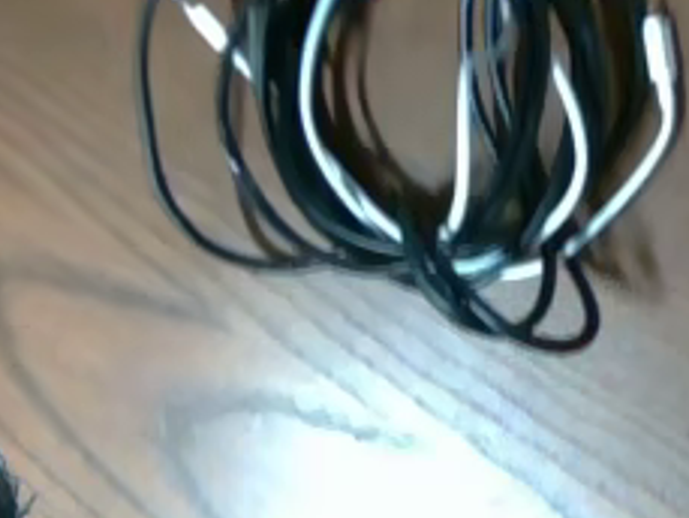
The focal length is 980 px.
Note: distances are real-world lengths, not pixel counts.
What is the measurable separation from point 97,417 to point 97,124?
0.353 ft

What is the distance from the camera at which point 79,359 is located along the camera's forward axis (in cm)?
38.0

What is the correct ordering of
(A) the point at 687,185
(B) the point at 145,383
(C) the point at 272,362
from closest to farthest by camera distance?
(A) the point at 687,185 < (C) the point at 272,362 < (B) the point at 145,383

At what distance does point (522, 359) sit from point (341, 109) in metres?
0.103

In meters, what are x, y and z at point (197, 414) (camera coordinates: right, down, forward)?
(-0.050, 0.054, 0.359)

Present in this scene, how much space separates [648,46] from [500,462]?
138 millimetres

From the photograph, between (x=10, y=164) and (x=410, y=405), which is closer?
(x=410, y=405)

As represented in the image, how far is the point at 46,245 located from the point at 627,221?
0.218 m

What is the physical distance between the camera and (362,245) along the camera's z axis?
0.302 m

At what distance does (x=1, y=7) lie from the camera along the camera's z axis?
0.390 metres

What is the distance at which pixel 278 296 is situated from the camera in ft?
1.129

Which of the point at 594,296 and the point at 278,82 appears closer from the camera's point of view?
the point at 594,296

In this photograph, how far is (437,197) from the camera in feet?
1.041

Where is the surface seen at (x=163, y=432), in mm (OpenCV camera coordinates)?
(-63, 61, 366)

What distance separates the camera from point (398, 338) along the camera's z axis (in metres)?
0.326

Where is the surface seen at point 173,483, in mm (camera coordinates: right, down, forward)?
(-59, 79, 365)

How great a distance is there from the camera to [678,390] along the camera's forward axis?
287 mm

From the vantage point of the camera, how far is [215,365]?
0.356 meters

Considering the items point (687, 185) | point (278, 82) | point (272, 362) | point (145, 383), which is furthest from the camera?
point (145, 383)

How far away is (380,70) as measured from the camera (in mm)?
324

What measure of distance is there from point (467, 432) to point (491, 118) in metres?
0.101

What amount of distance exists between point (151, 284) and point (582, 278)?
0.157m
